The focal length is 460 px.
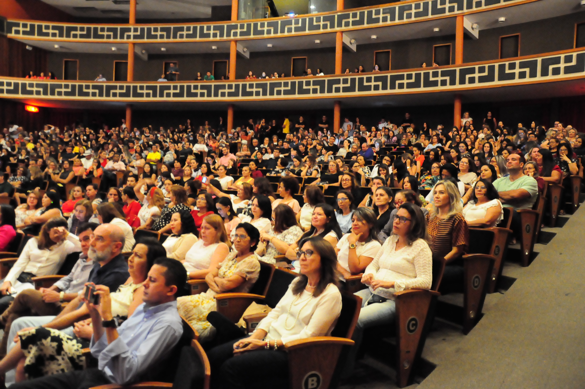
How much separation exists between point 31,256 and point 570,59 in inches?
366

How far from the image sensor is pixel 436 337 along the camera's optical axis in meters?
2.64

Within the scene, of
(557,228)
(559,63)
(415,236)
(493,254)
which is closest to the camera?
(415,236)

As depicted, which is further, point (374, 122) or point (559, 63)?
point (374, 122)

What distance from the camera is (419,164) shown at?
22.0 feet

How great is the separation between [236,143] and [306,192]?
6.71 meters

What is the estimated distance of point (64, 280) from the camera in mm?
2840

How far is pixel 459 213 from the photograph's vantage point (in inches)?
115

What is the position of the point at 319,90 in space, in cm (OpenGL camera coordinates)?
(69, 268, -1179)

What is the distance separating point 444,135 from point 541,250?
5262mm

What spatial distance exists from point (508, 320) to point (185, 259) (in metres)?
2.07

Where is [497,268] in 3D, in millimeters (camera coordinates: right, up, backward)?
(1399, -507, -3125)

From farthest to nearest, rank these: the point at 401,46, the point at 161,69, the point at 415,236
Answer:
the point at 161,69
the point at 401,46
the point at 415,236

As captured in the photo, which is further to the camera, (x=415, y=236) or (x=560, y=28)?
(x=560, y=28)

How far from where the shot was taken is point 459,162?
480 cm

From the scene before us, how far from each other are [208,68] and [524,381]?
14.4 metres

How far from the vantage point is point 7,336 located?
2.32m

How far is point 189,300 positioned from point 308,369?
88 cm

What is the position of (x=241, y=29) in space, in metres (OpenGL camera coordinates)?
(-1.45, 4.70, -13.10)

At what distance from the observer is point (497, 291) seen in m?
3.11

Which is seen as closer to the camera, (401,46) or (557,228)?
(557,228)

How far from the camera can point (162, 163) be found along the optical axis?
885 centimetres

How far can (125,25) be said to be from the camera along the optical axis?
1372cm
